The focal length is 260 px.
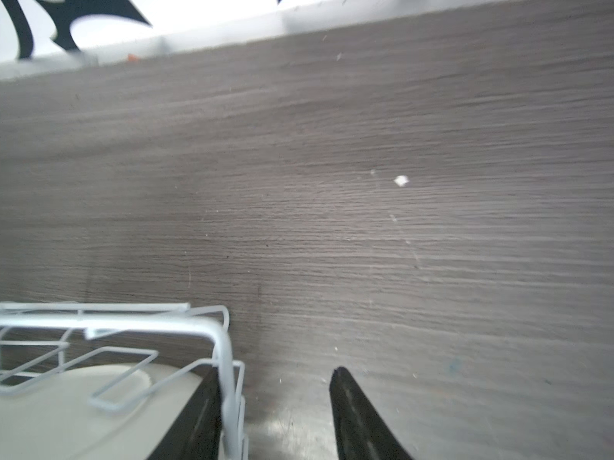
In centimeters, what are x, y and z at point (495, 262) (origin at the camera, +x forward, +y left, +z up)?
(17.9, -12.1, -2.0)

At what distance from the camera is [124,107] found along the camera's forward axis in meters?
0.227

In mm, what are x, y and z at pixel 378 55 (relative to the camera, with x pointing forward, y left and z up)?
(198, -52, 121)

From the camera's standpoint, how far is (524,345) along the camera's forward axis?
0.174 meters

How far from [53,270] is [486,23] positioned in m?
0.410

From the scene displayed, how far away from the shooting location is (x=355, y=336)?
188 mm

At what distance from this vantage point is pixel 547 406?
170 mm

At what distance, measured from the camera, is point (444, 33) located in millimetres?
193

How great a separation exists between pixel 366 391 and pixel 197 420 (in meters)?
0.152

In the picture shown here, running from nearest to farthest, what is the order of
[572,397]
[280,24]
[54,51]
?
1. [572,397]
2. [280,24]
3. [54,51]

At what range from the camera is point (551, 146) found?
17.9 cm

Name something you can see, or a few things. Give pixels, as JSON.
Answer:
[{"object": "pale plate", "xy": [46, 413]}, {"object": "corner wire", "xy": [225, 358]}]

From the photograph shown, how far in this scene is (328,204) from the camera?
194mm

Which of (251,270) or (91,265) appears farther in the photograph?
(91,265)

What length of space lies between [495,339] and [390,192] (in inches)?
4.33

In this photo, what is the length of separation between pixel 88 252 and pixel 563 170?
0.372m

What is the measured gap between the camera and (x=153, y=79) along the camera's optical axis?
0.740 ft

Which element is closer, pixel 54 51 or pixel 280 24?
pixel 280 24
